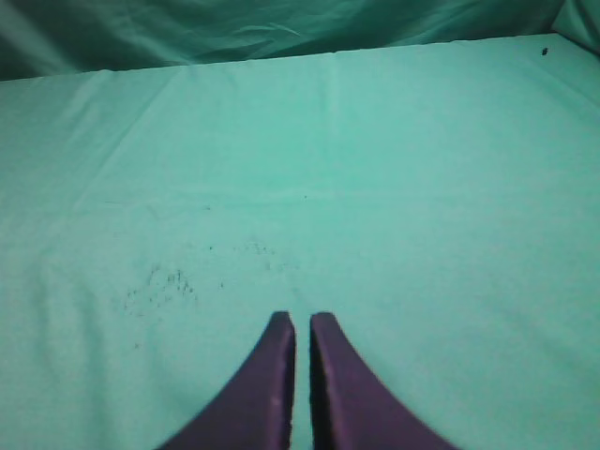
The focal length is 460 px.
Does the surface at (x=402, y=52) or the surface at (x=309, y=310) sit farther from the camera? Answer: The surface at (x=402, y=52) sits farther back.
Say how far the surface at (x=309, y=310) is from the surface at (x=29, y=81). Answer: ~0.675 m
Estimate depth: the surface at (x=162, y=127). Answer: 0.532 m, roughly.
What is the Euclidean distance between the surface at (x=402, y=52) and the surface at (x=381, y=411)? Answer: About 0.598 m apart.
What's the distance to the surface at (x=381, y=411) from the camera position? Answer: Estimated at 0.073 m.
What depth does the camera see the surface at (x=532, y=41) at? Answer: Around 0.572 m.
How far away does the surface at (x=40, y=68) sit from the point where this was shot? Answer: It's about 0.743 m away.
